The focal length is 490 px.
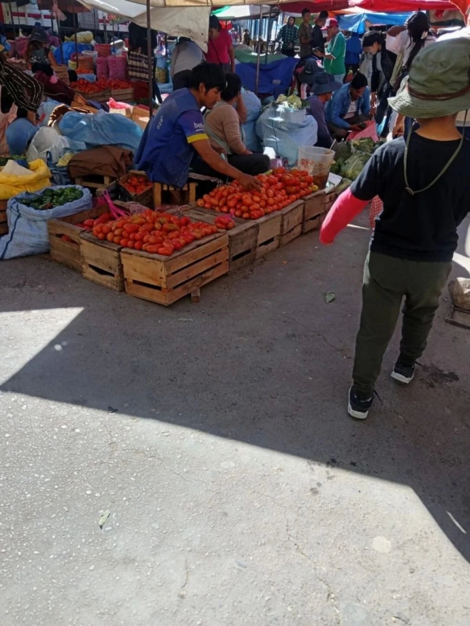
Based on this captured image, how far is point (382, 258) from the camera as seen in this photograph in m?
2.67

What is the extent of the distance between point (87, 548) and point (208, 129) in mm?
5195

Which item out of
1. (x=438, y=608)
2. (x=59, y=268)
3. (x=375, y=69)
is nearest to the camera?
(x=438, y=608)

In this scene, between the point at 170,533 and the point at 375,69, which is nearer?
the point at 170,533

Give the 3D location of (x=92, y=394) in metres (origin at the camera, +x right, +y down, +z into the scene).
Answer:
(-0.93, 0.52, 3.18)

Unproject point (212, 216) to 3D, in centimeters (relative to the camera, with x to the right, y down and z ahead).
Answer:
(-23, -99, 502)

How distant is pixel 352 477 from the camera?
106 inches

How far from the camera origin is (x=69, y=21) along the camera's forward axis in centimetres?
2320

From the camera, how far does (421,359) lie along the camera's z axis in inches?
150

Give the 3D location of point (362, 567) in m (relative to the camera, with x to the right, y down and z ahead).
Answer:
(0.58, 1.15, 2.21)

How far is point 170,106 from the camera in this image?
5.02 metres

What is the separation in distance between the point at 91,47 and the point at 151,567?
2149 cm

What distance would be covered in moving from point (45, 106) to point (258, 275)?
5.62m

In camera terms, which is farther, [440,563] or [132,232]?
[132,232]

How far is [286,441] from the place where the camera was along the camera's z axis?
2.91 meters

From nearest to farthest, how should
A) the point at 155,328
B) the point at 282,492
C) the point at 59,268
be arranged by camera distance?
the point at 282,492 < the point at 155,328 < the point at 59,268

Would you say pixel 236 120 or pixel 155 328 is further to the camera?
pixel 236 120

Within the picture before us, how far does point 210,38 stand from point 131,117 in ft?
7.19

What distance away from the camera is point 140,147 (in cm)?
557

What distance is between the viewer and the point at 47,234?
498 cm

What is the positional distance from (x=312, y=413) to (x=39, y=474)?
164cm

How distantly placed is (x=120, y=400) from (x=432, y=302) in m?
2.00

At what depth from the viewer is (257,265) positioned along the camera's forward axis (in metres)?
5.16
